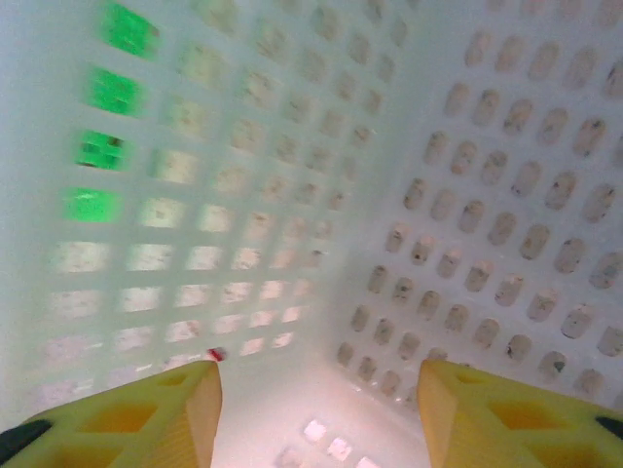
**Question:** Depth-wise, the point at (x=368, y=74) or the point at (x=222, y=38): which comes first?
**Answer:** point at (x=222, y=38)

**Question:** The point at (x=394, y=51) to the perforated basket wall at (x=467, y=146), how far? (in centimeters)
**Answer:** 3.7

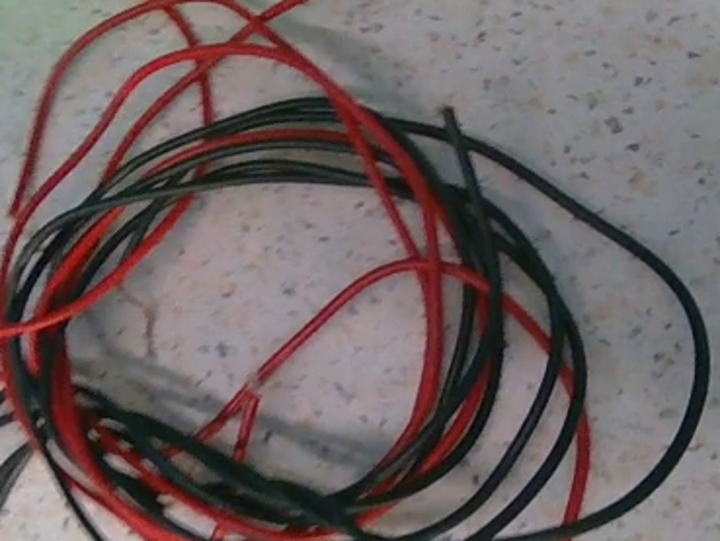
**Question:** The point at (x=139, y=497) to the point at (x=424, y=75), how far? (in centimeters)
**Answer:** 13.9

